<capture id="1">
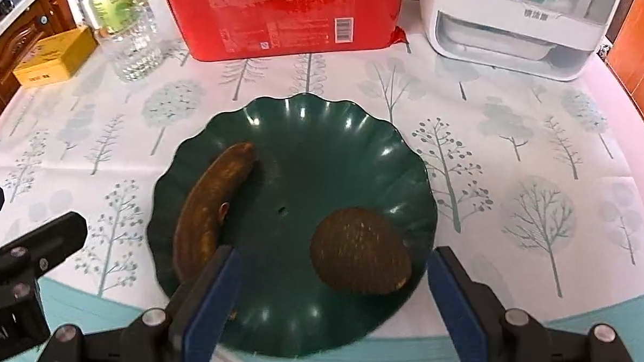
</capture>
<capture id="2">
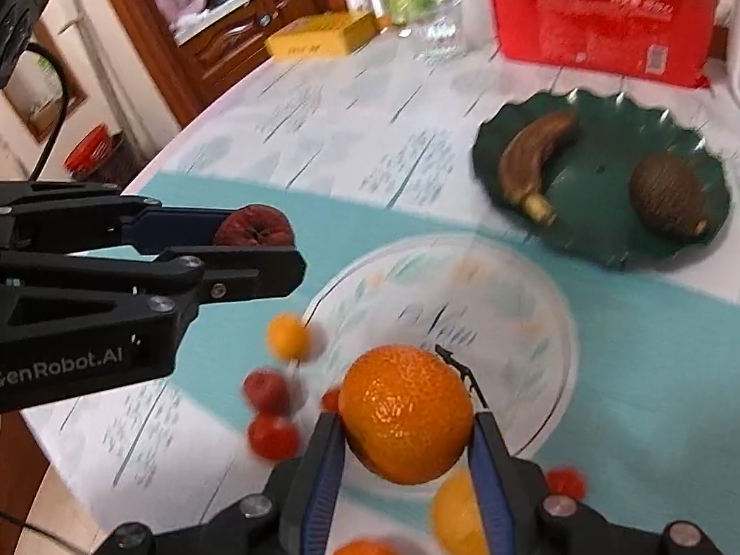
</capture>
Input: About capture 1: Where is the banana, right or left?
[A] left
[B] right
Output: A
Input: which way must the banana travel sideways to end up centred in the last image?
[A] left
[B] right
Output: A
